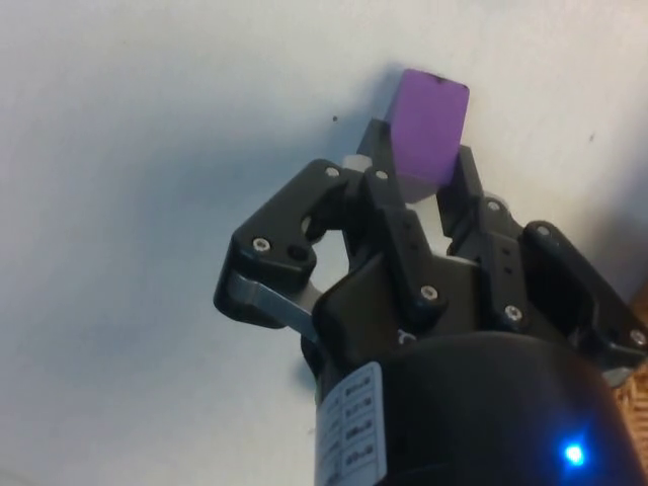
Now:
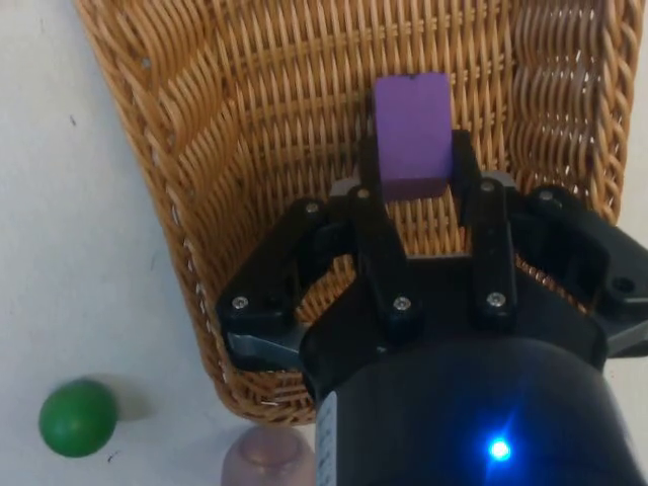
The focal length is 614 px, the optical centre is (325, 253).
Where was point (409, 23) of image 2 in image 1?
out of view
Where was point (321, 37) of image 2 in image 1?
out of view
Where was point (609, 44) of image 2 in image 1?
out of view
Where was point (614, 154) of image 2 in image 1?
out of view
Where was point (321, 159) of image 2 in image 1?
out of view
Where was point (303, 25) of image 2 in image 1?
out of view
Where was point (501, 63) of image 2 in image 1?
out of view
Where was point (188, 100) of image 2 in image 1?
out of view
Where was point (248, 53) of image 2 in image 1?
out of view
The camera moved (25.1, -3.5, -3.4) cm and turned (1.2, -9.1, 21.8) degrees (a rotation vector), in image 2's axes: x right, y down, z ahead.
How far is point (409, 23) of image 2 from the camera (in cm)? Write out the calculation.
In image 1: out of view, so can't triangulate
Depth by eye ≈ 26.4 cm
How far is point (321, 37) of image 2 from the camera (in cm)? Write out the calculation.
In image 1: out of view, so can't triangulate
Depth by eye ≈ 26.4 cm
